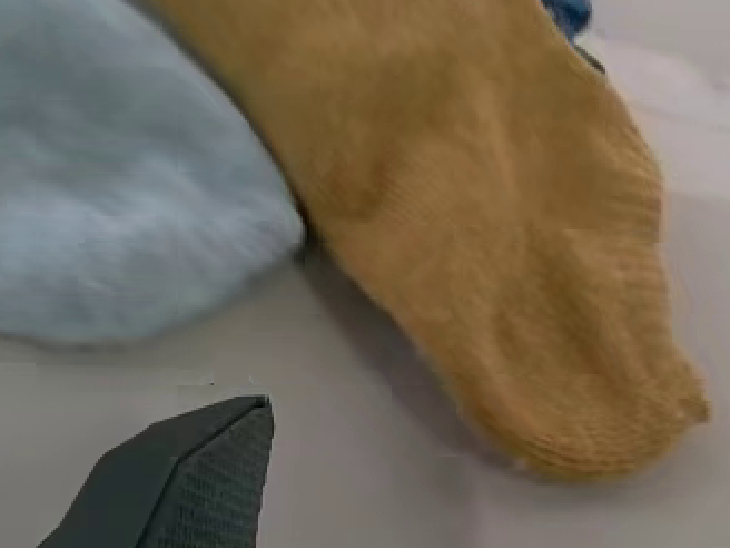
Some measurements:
Please report the distance between the lens and the spot at pixel (370,14). Reply in plain English. The distance from the camera to the spot at pixel (370,14) comes out to 16.4cm.
what is distance of the spot at pixel (517,390) to the camera
Reply in plain English. The image puts the spot at pixel (517,390) at a depth of 14.9cm.
Give me the range from the camera to the mustard sock at (399,108). Reply in plain English. The distance between the lens and the mustard sock at (399,108) is 16.1cm.
Of the spot at pixel (459,386) and the spot at pixel (688,442), which lies nearer to the camera? Reply in plain English. From the camera's viewpoint, the closer of the spot at pixel (459,386) and the spot at pixel (688,442) is the spot at pixel (459,386).
I want to know how far the spot at pixel (406,34) is from the camera. Reply in plain English. Seen from the camera, the spot at pixel (406,34) lies at a depth of 16.5cm.
Estimate the camera's range to the spot at pixel (241,36). Reply in plain English. The spot at pixel (241,36) sits 15.5cm from the camera.
Using depth, how far is the spot at pixel (688,442) from the spot at pixel (241,36)? Reply in plain English. The direct distance between the spot at pixel (688,442) and the spot at pixel (241,36) works out to 11.5cm.
